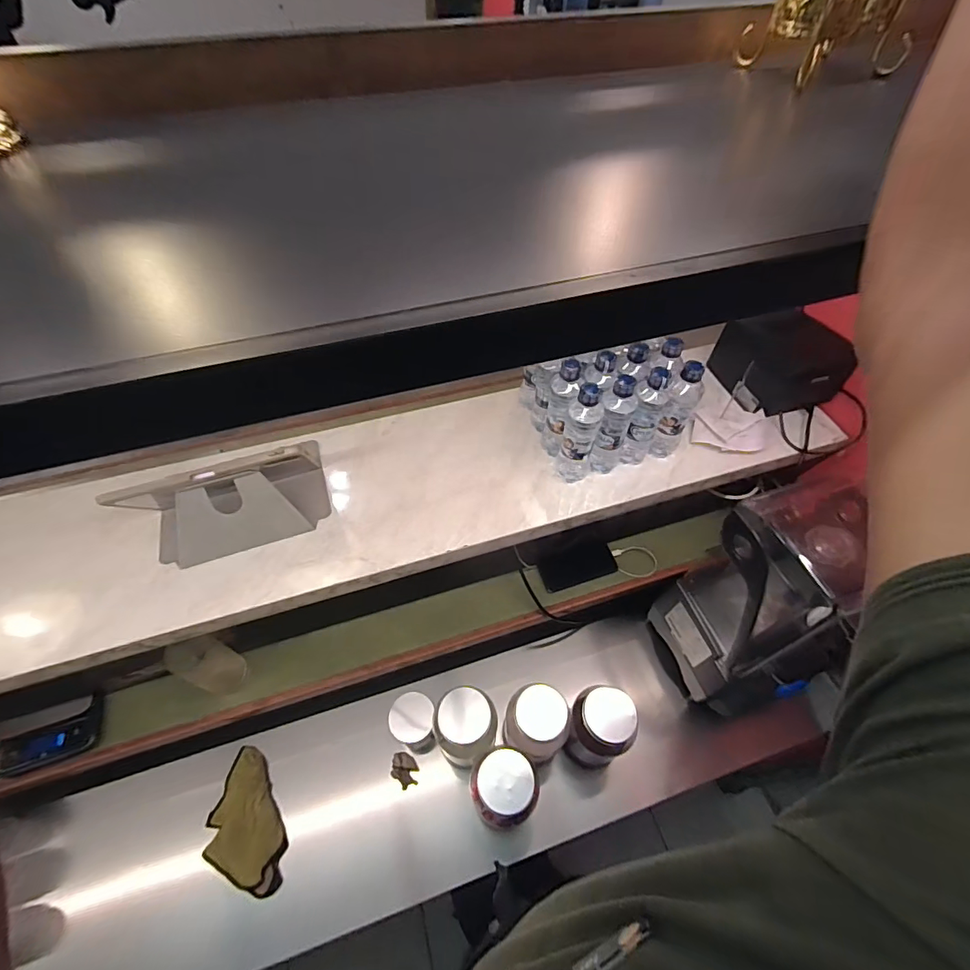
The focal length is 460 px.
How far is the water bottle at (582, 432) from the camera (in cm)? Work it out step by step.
Opposite edges: (592, 383), (567, 483)
True span ~ 16.2 cm
Span in pixels = sqrt((592 - 567)**2 + (483 - 383)**2) = 103 px
Depth = focal length * true span / span in pixels = 460 * 16.2 / 103 = 72.3 cm
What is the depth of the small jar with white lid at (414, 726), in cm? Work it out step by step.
Opposite edges: (414, 691), (414, 754)
True span ~ 12.7 cm
Span in pixels = 754 - 691 = 63 px
Depth = focal length * true span / span in pixels = 460 * 12.7 / 63 = 92.7 cm
